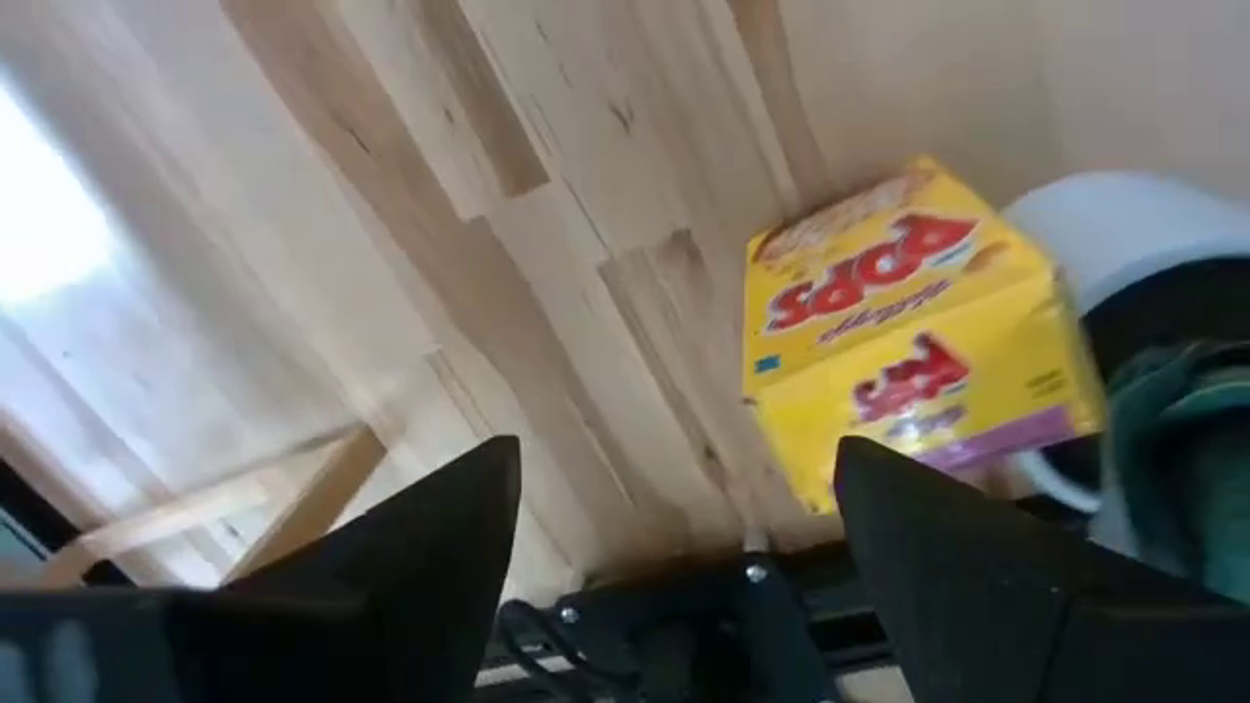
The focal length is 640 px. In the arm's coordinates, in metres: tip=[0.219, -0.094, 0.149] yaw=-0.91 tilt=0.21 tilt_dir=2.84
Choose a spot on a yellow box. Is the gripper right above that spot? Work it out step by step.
Yellow box: pixel (913, 344)
Going straight down, the gripper lands at: (727, 220)
Gap right in the image ≈ 0.046 m
Gap up in the image ≈ 0.005 m, after correcting for the viewing angle (in raw pixels, the point is below the landing spot)
Image right, in the arm's axes = (cos(yaw), sin(yaw)) = (cos(-0.91), sin(-0.91)) = (0.614, -0.790)
Image up, in the arm's axes = (-sin(yaw), cos(yaw)) = (0.790, 0.614)
Move = gap right × image right + gap up × image up = 0.046 × (0.614, -0.790) + 0.005 × (0.790, 0.614) = (0.032, -0.033) m
Goal = tip + move = (0.219, -0.094) + (0.032, -0.033) = (0.251, -0.127) m
Length of the move = √(0.032² + (-0.033)²) = 0.046 m
Lined up (within 0.02 m)? 0.046 ≥ 0.02, so no
